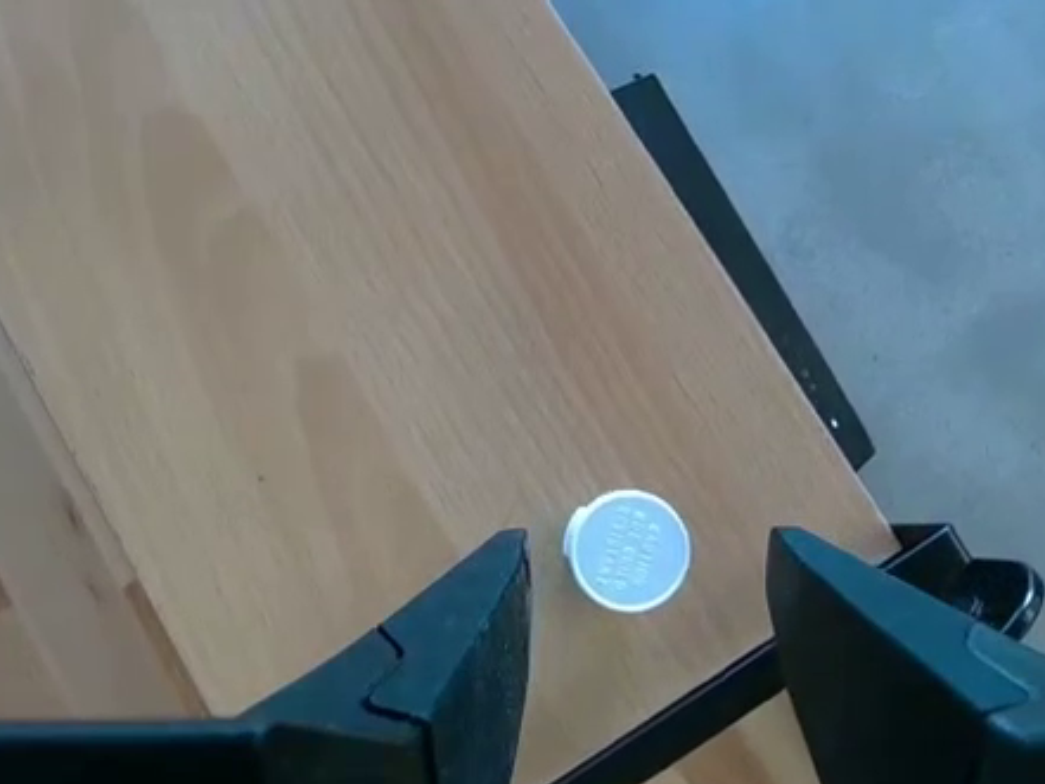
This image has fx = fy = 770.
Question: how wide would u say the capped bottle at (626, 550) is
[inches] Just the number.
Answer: 1.0

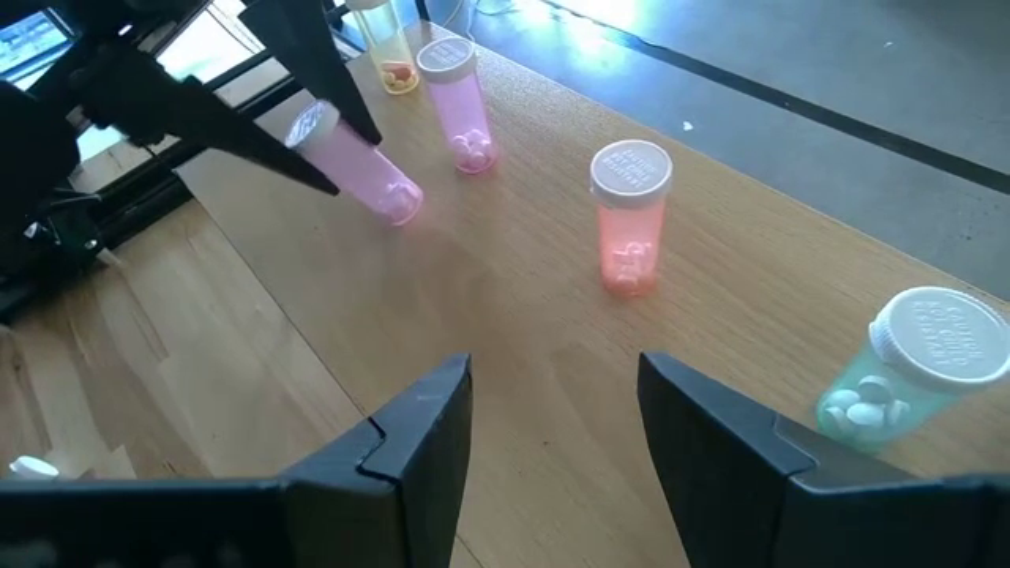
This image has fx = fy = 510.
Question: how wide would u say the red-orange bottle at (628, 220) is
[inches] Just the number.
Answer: 0.9

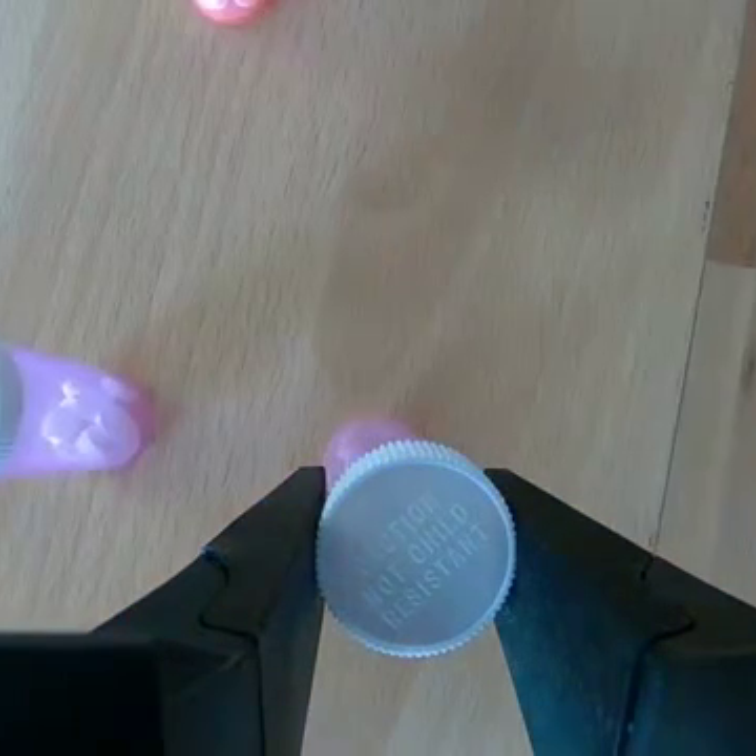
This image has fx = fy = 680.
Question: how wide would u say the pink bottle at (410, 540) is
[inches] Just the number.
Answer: 1.0

